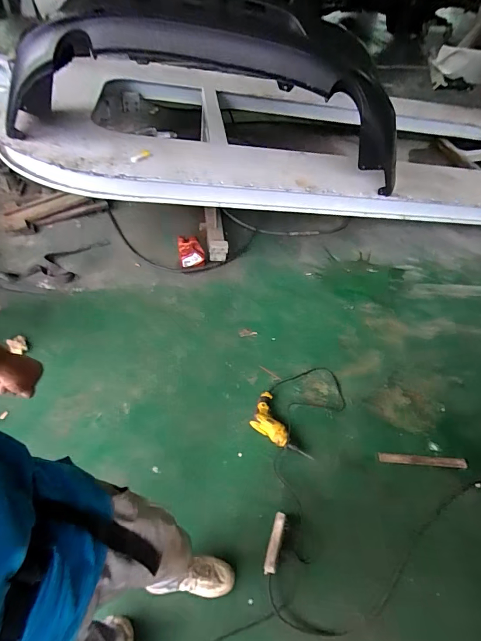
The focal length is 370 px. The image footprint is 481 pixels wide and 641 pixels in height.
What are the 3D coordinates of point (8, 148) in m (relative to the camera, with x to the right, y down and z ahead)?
(-1.211, -0.895, 2.015)

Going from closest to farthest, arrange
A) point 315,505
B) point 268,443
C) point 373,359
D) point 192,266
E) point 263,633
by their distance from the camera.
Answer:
point 263,633 < point 315,505 < point 268,443 < point 373,359 < point 192,266

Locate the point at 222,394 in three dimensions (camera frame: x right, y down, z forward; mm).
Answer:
(-79, 329, 1634)

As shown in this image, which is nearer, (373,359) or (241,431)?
(241,431)

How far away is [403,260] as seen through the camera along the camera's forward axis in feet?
7.412

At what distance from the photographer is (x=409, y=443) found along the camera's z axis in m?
1.482

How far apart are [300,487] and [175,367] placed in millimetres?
780

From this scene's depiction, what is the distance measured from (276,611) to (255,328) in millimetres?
1163

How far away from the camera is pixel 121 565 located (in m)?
0.554

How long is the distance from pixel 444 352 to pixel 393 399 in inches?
16.72

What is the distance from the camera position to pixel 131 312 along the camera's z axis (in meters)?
2.021

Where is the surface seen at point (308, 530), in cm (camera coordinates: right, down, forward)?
(23.0, 71.1, 121.7)

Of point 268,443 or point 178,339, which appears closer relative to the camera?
point 268,443

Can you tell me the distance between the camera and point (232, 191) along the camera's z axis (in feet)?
6.190

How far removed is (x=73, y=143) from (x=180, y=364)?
1.383 meters

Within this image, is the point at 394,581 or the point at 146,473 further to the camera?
the point at 146,473

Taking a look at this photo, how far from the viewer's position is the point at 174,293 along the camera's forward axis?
2090 millimetres

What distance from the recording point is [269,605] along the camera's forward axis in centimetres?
109.2

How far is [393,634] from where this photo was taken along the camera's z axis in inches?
41.02

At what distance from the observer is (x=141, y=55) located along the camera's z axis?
71.28 inches

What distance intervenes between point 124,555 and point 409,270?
2.146 meters

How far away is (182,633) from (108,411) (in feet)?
2.756

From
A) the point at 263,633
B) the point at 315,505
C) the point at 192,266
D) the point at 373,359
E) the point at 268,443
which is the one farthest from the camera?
the point at 192,266
